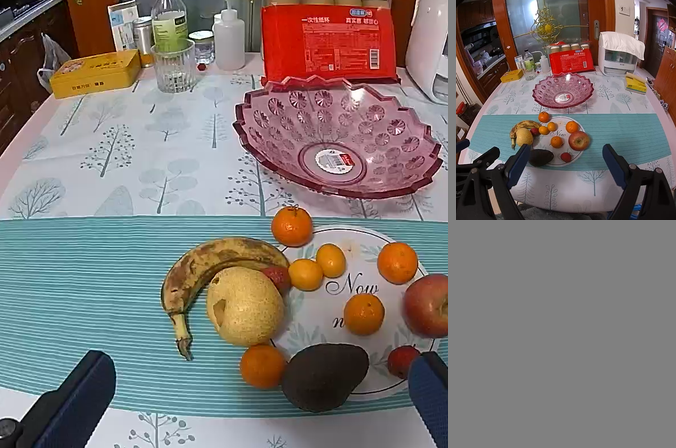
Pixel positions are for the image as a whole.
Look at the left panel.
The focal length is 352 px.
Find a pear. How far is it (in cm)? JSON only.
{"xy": [246, 305], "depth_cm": 28.1}
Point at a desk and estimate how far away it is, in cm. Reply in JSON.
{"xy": [44, 268], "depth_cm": 36.9}
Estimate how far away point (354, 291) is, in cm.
36.3
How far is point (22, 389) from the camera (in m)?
0.282
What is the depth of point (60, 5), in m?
1.454
